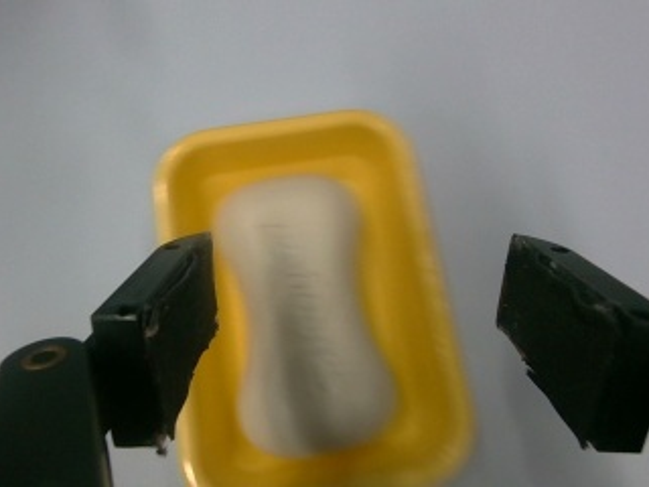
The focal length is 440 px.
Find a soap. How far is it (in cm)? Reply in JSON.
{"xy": [305, 313], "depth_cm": 13.7}
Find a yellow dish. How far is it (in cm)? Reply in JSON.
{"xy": [412, 295], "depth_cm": 15.5}
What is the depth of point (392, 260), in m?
0.165
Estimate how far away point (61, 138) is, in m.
0.192
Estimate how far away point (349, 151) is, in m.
0.171
